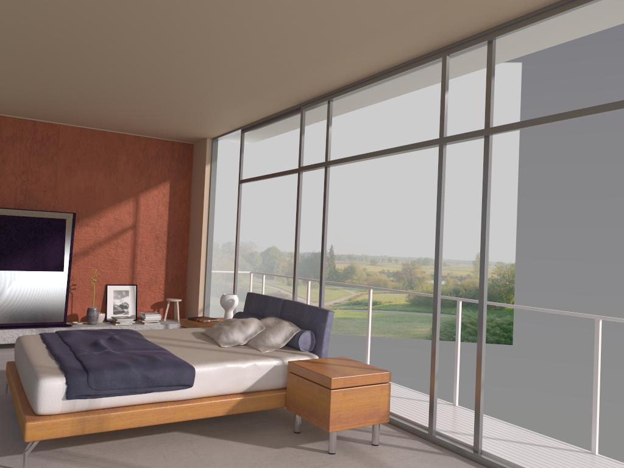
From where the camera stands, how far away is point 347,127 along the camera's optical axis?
25240mm

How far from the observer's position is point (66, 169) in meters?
7.89

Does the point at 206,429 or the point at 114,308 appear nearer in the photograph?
the point at 206,429

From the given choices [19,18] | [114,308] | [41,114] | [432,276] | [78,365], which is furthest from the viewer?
[432,276]

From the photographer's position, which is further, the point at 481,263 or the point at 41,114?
the point at 41,114

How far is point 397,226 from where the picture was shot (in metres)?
24.8

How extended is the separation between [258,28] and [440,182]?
6.10 ft

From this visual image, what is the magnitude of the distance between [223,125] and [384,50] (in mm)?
3564

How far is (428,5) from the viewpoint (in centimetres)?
365

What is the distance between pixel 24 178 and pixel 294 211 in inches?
712

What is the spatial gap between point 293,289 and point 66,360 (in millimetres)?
2754

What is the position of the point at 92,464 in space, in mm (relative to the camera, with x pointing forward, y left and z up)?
(3566, 1446, -1518)

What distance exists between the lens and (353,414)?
3.97 meters

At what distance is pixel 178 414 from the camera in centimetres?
394

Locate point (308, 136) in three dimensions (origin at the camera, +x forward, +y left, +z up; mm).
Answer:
(25461, 187, 4608)

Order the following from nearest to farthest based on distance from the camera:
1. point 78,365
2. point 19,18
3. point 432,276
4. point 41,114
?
point 78,365, point 19,18, point 41,114, point 432,276

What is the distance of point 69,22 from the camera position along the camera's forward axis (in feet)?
13.8

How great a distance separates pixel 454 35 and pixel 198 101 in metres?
3.28

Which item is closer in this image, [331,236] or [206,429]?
[206,429]

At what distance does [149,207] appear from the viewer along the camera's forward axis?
28.0 ft

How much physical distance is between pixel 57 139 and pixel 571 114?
695 centimetres

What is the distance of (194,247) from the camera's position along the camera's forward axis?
8.65 metres

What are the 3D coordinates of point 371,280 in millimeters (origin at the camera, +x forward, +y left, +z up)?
(24855, -2733, -2116)
